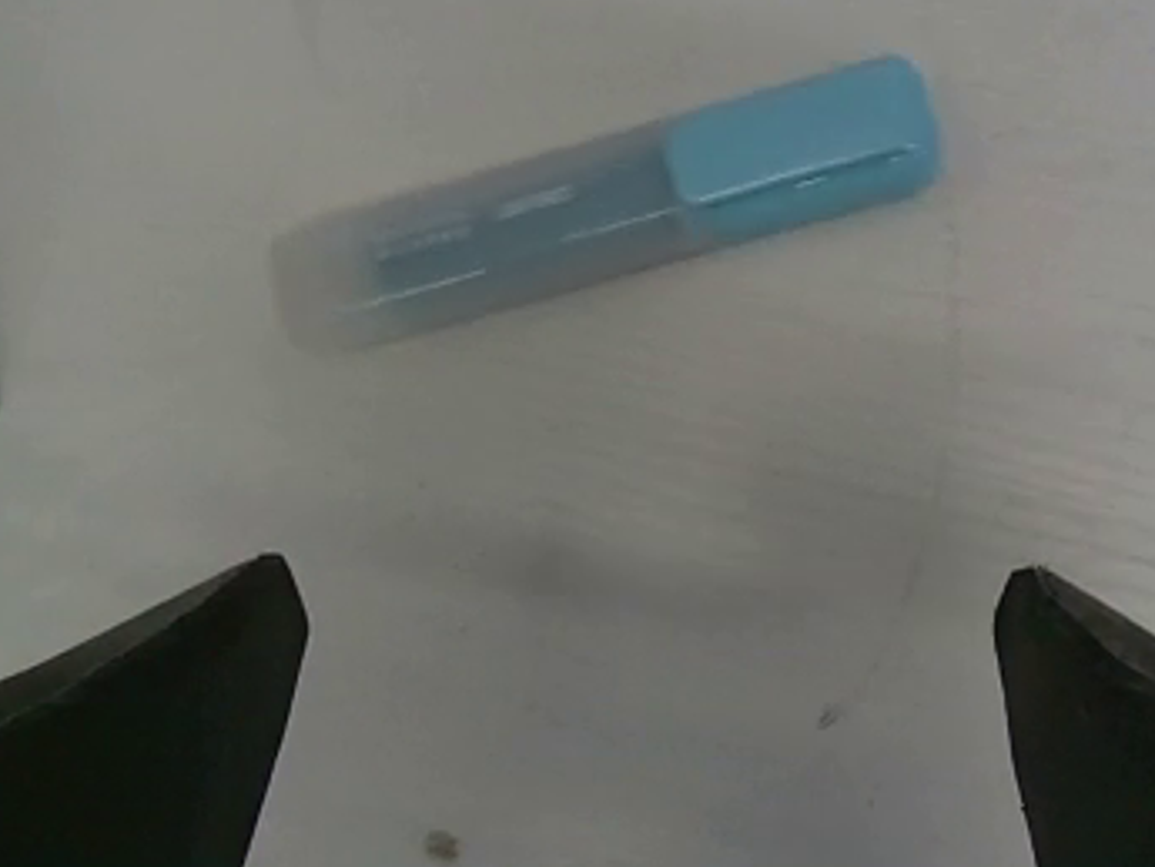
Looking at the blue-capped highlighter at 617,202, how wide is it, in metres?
About 0.025 m

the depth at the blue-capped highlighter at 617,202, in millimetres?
About 228 mm

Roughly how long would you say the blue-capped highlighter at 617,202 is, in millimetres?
About 123 mm

